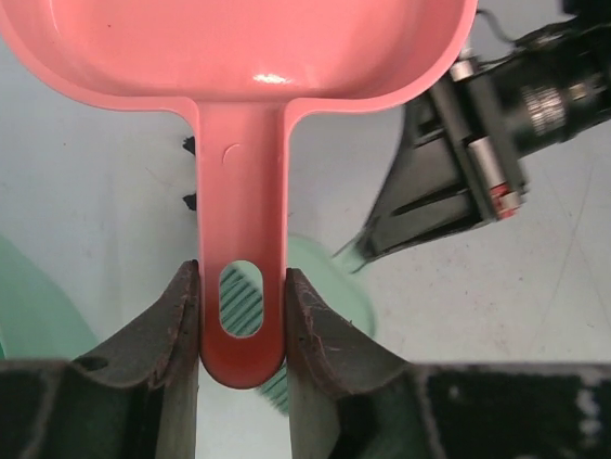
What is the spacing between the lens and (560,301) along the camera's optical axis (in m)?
0.488

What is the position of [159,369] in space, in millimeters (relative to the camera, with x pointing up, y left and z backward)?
(-21, 22, -70)

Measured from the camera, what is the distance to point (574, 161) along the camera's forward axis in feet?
1.813

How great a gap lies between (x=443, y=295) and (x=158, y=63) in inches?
15.35

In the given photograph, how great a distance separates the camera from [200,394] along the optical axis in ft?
1.337

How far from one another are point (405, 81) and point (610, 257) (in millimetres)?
475

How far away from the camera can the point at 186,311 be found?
0.336 ft

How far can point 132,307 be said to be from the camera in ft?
1.397

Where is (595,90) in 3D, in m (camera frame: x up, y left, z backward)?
(0.073, -0.151, -0.259)

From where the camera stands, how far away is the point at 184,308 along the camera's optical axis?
10.3 cm

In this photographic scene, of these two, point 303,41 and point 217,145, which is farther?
point 303,41

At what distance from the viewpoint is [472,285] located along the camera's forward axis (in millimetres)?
481

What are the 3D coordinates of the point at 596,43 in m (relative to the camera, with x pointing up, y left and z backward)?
(0.096, -0.149, -0.255)

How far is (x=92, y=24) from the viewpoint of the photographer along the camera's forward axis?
0.144 m

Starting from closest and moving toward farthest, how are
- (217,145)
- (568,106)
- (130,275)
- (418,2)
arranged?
(217,145), (418,2), (568,106), (130,275)

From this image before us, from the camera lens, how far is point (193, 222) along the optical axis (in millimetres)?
464

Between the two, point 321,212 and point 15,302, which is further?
point 321,212

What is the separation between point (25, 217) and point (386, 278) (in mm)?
368

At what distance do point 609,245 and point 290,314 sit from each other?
51.5 cm

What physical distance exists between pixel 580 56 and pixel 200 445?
1.264ft

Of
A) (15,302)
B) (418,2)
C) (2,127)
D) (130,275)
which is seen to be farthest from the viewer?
(2,127)

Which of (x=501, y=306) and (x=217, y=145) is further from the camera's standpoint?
(x=501, y=306)

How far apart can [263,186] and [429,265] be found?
0.377 metres
